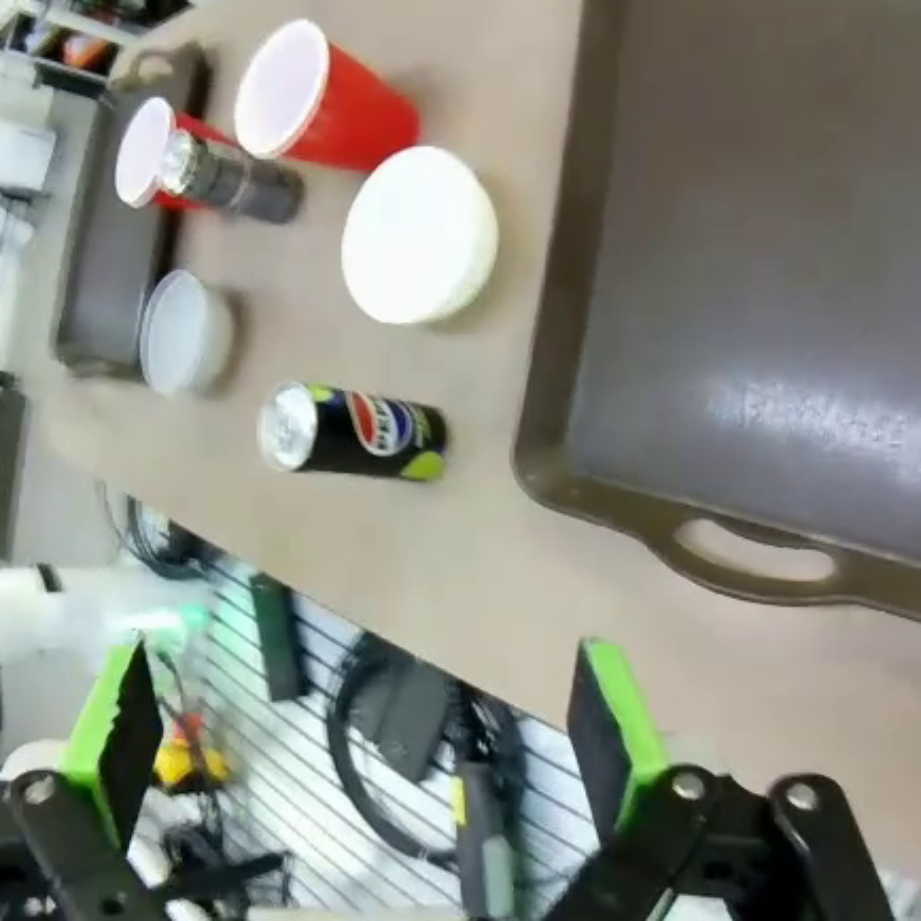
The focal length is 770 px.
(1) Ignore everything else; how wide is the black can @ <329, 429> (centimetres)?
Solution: 4.6 centimetres
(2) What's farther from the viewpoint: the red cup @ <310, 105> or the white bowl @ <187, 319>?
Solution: the white bowl
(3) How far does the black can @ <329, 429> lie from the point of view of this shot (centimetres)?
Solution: 42.8 centimetres
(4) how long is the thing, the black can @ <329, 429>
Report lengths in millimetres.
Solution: 122 millimetres
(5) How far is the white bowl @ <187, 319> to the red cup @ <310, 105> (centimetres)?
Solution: 28.0 centimetres
